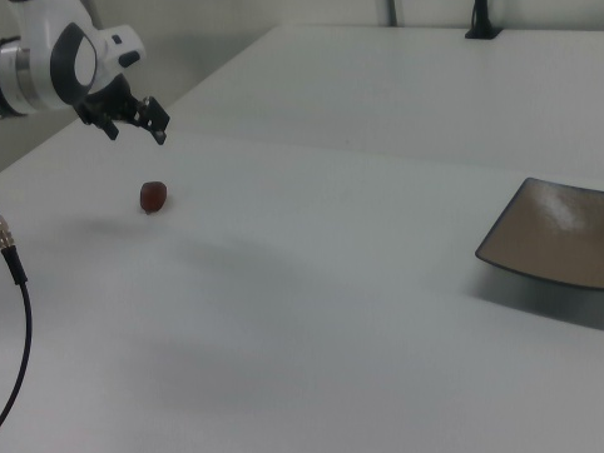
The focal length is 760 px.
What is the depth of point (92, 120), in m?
1.280
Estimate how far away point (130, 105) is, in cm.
120.8
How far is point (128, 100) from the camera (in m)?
1.201
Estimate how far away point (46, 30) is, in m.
1.001
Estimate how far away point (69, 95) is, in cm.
101.1
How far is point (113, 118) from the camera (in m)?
1.248
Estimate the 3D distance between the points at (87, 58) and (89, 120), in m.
0.256
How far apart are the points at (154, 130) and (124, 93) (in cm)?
8.8
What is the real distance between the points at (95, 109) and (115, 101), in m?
0.034
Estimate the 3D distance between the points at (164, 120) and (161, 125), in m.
0.015
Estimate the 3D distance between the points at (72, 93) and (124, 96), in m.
0.181
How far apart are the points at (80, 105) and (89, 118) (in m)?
0.037
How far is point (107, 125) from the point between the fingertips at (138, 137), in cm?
5.5
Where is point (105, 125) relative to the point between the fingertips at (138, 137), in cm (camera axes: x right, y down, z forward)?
-5.1, -1.8, -1.8
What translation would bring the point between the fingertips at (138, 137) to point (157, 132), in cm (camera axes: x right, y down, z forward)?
4.2, -0.5, -4.5
